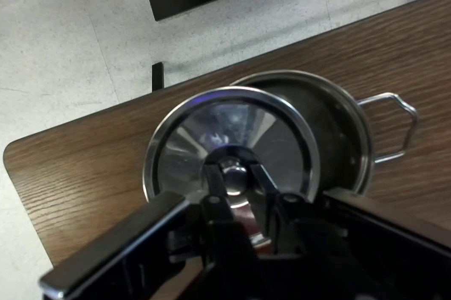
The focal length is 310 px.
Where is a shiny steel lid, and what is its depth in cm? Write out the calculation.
Position in the image: (231, 116)
Edge pixels: (148, 145), (315, 142)
Apparent size = sqrt((315 - 148)**2 + (145 - 142)**2) = 167 px
Actual size ~ 9.6 cm
Distance = focal length * actual size / apparent size = 310 * 9.6 / 167 = 17.8 cm
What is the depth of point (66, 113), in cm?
95.2
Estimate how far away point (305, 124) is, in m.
0.173
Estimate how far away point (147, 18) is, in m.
0.846
